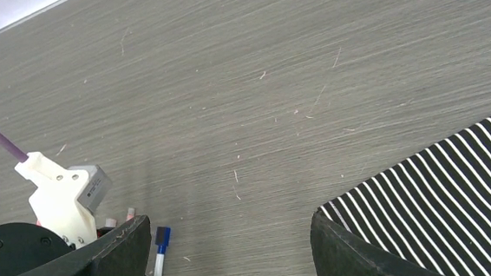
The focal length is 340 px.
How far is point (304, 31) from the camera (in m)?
0.433
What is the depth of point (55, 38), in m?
0.634
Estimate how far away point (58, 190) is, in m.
0.280
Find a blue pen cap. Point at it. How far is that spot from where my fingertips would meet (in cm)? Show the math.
Where the fingertips would meet: pixel (227, 221), depth ≈ 14.9 cm
Blue pen cap: pixel (162, 232), depth ≈ 42.2 cm
Forward = object depth - fingertip depth = 42.2 - 14.9 = 27.3 cm
Right of the fingertips ≈ -8.4 cm
Down from the fingertips ≈ 4.6 cm
Total distance = √(forward² + right² + down²) = √(27.3² + (-8.4)² + 4.6²) = 28.9 cm
